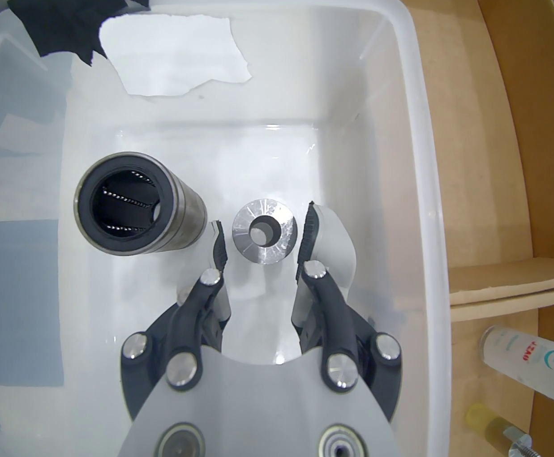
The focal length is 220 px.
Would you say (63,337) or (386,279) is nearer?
(386,279)

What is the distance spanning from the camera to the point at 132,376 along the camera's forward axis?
0.061 meters

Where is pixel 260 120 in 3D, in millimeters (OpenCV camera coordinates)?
(-15, -90, 174)

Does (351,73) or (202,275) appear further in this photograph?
(351,73)

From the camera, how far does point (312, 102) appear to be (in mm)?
157

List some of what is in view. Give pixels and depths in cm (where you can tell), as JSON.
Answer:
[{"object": "black scrap", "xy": [60, 22], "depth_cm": 7.8}, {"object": "larger black-lined linear bearing", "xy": [135, 205], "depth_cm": 13.7}, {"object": "torn label", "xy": [171, 57], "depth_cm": 10.8}, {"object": "clear plastic bin", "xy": [423, 173]}, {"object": "small upright metal bushing", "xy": [265, 231], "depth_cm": 12.3}]

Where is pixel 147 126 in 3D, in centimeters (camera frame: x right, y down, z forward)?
(-10.7, -8.4, 16.7)

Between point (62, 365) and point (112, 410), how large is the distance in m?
0.053

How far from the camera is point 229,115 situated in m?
0.165

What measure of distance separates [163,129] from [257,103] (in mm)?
82

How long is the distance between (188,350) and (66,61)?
158 mm

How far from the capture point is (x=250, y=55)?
0.368 ft

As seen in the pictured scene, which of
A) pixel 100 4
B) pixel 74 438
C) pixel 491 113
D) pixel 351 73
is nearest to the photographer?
pixel 100 4

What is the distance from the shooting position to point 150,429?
0.046 meters

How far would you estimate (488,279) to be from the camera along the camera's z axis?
0.457ft

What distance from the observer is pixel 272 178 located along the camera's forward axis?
17.8cm

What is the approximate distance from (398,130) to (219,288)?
10.5 cm

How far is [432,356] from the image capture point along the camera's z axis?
0.275 ft
